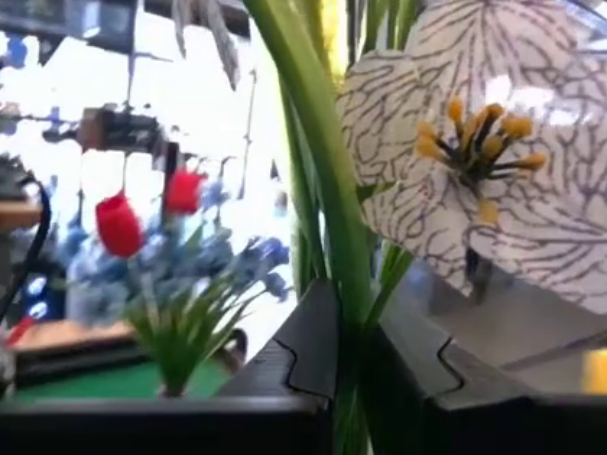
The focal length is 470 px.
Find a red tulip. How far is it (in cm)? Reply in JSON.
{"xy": [117, 221], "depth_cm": 37.8}
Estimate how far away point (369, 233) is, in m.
0.088
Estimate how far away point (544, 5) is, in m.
0.078
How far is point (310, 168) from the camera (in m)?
0.093
